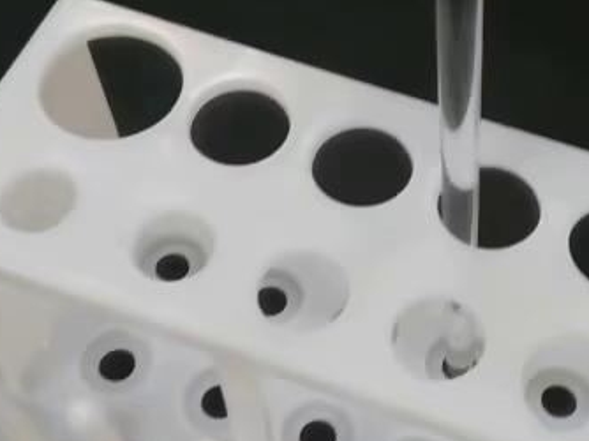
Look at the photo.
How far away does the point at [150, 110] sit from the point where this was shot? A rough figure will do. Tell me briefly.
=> The z-distance from the camera to the point at [150, 110] is 35 cm.
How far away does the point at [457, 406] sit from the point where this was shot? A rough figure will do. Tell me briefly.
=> The z-distance from the camera to the point at [457, 406] is 20 cm.
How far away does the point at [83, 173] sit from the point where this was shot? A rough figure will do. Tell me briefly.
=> The z-distance from the camera to the point at [83, 173] is 23 cm.
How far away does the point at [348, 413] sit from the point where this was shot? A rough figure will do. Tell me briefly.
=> The z-distance from the camera to the point at [348, 413] is 29 cm.
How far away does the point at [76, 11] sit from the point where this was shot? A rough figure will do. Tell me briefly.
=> The z-distance from the camera to the point at [76, 11] is 25 cm.
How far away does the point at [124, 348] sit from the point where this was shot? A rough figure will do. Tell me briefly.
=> The z-distance from the camera to the point at [124, 348] is 30 cm.
